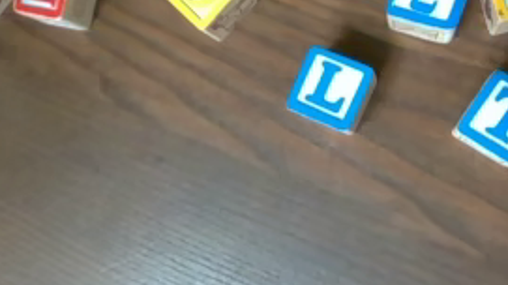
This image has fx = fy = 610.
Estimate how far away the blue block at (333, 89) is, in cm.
26.6
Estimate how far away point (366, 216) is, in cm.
29.1
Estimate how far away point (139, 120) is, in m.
0.328
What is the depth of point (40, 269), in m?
0.345
